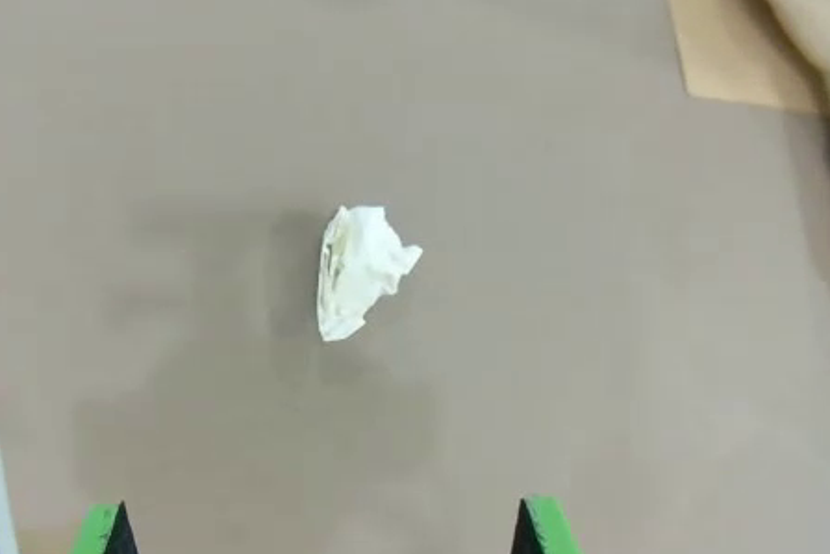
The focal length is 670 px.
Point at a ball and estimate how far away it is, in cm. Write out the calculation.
Pixel: (362, 271)
Opposite edges: (323, 243), (379, 299)
Apparent size = sqrt((379 - 323)^2 + (299 - 243)^2) = 79 px
Physical size ≈ 3.4 cm
Distance from the camera = focal length * physical size / apparent size = 670 * 3.4 / 79 = 28.8 cm
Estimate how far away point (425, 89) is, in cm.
30.4
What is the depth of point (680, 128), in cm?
32.7
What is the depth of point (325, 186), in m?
0.297
